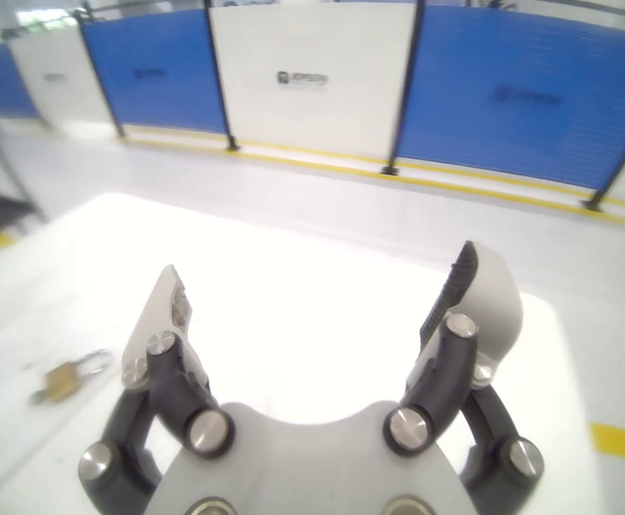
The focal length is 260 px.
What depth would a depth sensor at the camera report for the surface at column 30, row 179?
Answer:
2.24 metres
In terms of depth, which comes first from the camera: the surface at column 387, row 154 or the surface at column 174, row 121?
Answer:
the surface at column 387, row 154
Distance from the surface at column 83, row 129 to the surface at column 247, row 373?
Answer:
4.04 metres
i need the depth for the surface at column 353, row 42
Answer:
1.63 metres
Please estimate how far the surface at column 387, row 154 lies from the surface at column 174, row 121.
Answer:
2.07 metres
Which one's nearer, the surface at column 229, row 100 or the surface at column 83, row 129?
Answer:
the surface at column 229, row 100
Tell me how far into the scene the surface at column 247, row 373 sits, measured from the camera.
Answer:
0.33 metres
